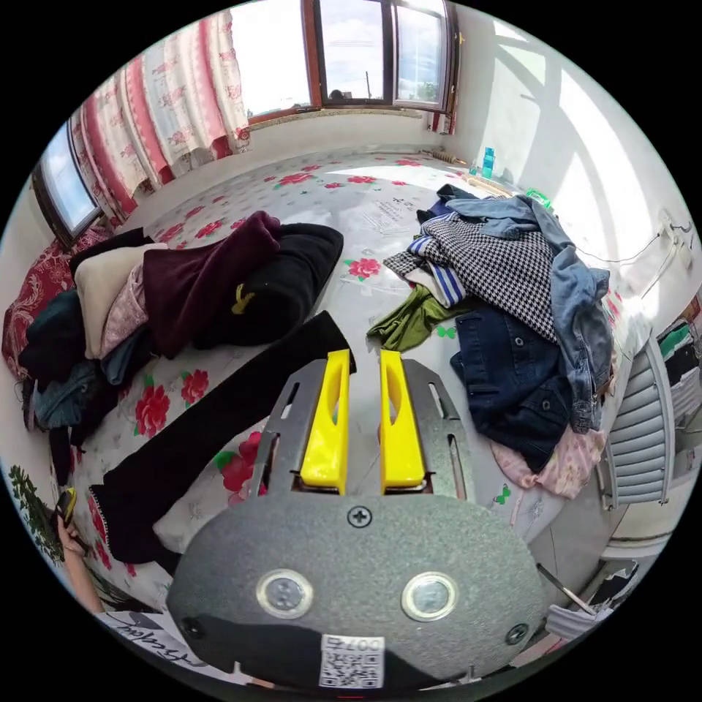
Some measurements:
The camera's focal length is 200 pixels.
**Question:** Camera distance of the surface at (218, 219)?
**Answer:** 672 millimetres

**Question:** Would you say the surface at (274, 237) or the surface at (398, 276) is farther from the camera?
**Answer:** The surface at (398, 276)

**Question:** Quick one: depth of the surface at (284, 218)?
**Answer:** 593 millimetres

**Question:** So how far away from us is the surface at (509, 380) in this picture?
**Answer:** 283 millimetres

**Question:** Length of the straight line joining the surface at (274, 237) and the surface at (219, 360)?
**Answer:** 270 millimetres

